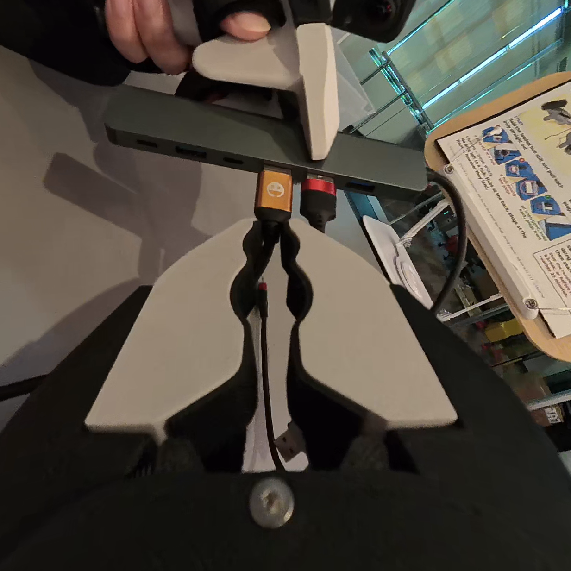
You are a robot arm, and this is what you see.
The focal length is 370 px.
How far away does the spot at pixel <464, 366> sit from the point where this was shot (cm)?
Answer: 7.7 cm
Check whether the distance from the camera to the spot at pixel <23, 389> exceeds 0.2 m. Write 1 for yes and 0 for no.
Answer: 0
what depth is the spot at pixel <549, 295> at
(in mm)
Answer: 443 mm
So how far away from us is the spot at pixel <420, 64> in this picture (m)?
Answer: 4.324 m
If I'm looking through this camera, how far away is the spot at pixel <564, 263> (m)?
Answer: 0.445 m
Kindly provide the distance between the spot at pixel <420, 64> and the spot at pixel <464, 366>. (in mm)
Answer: 5324 mm
